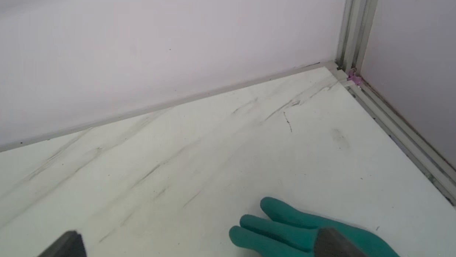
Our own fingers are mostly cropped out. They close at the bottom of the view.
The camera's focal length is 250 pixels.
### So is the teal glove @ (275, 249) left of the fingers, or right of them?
Right, as far as I can tell.

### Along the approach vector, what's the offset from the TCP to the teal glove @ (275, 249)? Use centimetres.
8.6 centimetres from the fingertips.

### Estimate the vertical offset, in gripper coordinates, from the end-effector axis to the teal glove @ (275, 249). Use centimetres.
The gripper should go 12.8 centimetres down.

